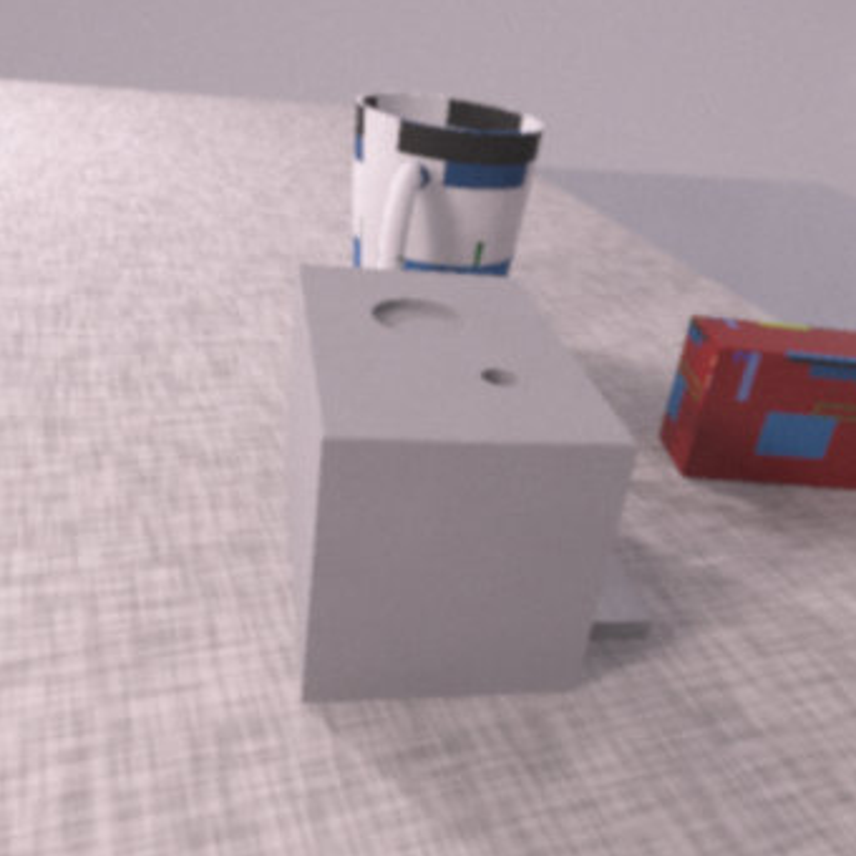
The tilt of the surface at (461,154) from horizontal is 88 deg.
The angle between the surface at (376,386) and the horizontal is 0 deg.
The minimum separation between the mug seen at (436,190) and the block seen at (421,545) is 62 millimetres.
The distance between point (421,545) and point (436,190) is 204 millimetres.
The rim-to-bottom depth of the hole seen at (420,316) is 3 millimetres.
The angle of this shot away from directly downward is 62 deg.
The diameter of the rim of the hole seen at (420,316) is 28 millimetres.
